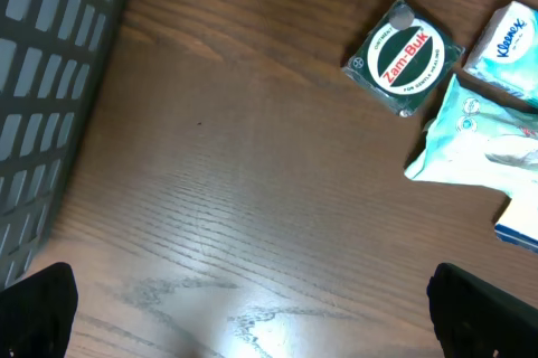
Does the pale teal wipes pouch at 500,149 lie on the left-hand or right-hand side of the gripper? right
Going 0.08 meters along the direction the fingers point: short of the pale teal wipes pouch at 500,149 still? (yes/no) yes
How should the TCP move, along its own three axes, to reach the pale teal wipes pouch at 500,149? 0.181 meters to the right, 0.037 meters down, 0.164 meters forward
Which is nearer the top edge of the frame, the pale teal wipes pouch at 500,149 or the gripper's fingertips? the pale teal wipes pouch at 500,149
